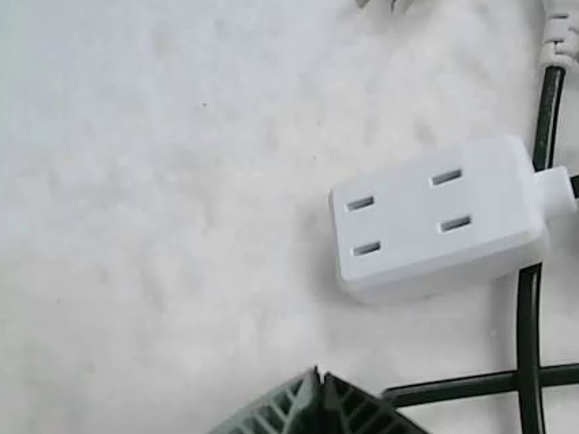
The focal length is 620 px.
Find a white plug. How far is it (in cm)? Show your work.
Position in the image: (452, 219)
Opposite edges: (336, 246), (570, 187)
Size in the image = √((570 - 336)² + (246 - 187)²) = 241 px
True size ≈ 5.2 cm
Depth = focal length · true size / size in the image = 620 · 5.2 / 241 = 13.4 cm
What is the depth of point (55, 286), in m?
0.161
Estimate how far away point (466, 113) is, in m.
0.151
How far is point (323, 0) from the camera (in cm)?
16.4
